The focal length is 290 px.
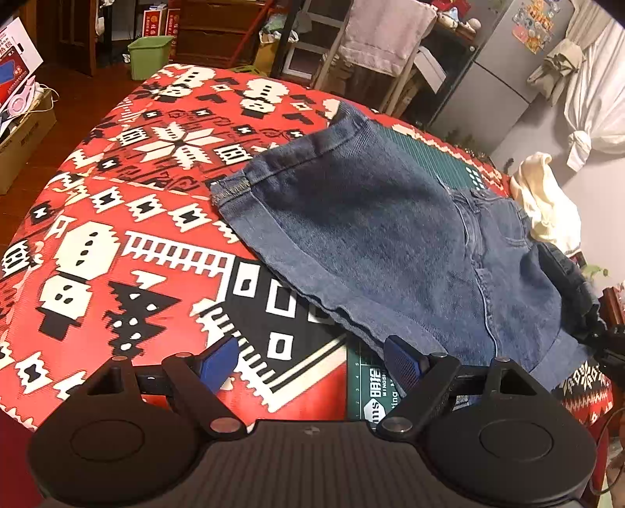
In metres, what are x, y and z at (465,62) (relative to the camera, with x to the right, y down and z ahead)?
(0.838, -1.163, 1.128)

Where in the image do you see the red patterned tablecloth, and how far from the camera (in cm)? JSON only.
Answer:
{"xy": [116, 234], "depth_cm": 21.1}

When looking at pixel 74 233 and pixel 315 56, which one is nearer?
pixel 74 233

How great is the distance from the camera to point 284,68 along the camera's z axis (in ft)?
5.104

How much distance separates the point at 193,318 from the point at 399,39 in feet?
3.976

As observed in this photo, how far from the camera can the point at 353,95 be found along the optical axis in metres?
1.498

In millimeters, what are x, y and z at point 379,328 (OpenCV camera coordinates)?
(49, 41, 211)

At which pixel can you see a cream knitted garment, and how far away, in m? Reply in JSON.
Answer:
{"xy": [547, 206], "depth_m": 0.427}

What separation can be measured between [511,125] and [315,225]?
1945mm

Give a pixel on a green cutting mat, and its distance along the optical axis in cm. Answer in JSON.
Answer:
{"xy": [363, 386], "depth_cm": 21.5}

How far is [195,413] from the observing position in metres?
0.065

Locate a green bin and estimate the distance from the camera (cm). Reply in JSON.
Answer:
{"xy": [150, 54], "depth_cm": 104.2}

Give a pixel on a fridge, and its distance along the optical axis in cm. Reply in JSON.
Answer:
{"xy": [508, 66], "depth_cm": 103.6}

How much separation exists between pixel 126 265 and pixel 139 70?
1.666 m

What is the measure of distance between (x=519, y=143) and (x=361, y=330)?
6.542ft

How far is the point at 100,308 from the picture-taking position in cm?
17.8

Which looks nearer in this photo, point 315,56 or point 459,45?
point 459,45

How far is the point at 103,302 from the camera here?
0.593ft

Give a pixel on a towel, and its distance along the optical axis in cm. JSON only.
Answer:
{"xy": [386, 35], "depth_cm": 82.3}

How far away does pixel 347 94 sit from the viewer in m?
1.504

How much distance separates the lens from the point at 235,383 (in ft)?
0.620

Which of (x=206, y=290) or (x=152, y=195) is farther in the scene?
(x=152, y=195)

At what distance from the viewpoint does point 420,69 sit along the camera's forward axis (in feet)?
4.053
